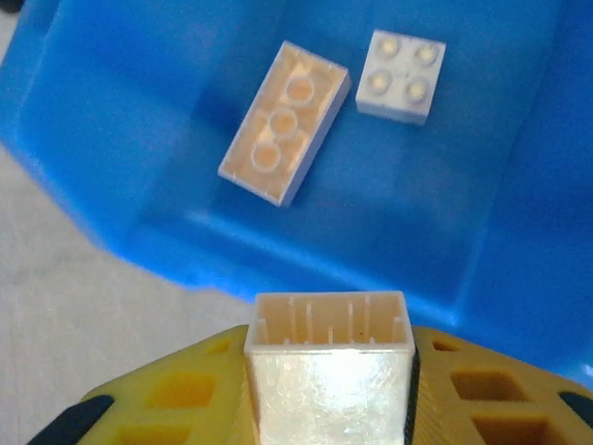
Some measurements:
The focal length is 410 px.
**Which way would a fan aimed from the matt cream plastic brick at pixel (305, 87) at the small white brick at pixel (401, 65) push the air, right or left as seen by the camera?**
right

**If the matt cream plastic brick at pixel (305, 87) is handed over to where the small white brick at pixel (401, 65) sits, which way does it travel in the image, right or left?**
right

